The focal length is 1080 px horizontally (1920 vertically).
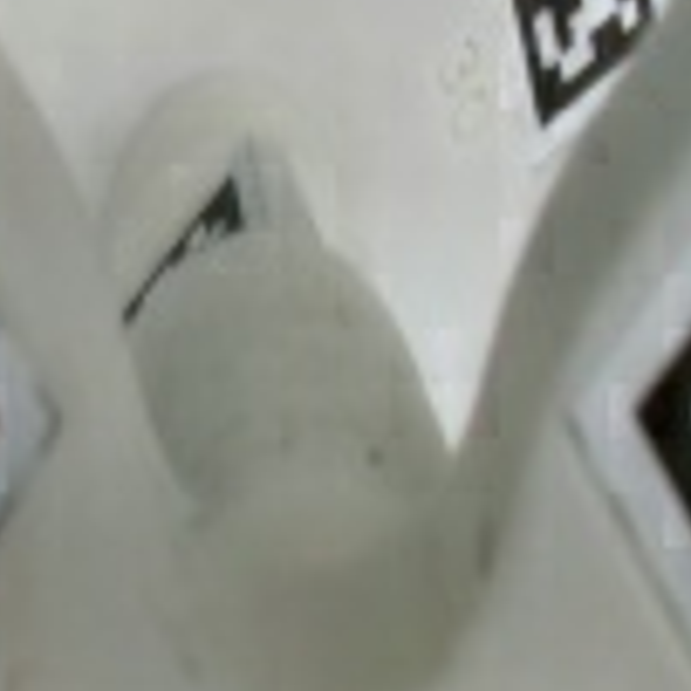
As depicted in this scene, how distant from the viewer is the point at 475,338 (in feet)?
0.611

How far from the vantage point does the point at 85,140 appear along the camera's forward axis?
169mm

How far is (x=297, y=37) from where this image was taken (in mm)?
171

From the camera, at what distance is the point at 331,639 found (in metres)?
0.072

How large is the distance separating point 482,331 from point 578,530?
0.405 feet

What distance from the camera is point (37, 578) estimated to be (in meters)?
0.062

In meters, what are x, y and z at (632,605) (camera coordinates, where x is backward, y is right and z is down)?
(-0.065, 0.017, 0.009)

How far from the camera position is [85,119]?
16.8cm

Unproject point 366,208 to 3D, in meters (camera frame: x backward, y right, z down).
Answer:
(-0.178, 0.003, -0.013)

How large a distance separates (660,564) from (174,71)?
0.118 meters

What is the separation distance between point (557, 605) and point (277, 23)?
0.114 m

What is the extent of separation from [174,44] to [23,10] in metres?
0.023

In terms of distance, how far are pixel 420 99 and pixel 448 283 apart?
0.061 feet

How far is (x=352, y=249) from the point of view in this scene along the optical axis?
178mm

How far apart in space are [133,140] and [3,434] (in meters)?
0.112

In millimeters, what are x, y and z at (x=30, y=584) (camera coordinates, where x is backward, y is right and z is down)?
(-62, -19, 8)

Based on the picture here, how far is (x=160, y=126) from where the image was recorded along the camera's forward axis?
0.168 metres

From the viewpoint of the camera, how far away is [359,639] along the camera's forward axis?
0.072 meters
